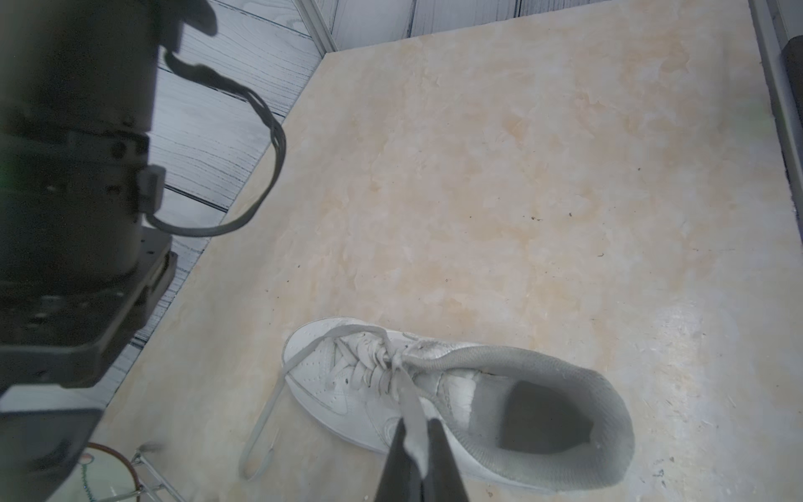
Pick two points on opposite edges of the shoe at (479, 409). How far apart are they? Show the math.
Real size: about 25.3 cm
Endpoints: (284, 376), (633, 436)
Size in pixels = sqrt((633 - 284)^2 + (436 - 376)^2) = 354 px
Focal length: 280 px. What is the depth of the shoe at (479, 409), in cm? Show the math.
Distance = focal length * real size / size in pixels = 280 * 25.3 / 354 = 20.0 cm
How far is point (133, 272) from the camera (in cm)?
14.7
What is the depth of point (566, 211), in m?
0.298
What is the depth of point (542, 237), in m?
0.292
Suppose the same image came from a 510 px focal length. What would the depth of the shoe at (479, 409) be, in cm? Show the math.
Distance = focal length * real size / size in pixels = 510 * 25.3 / 354 = 36.4 cm
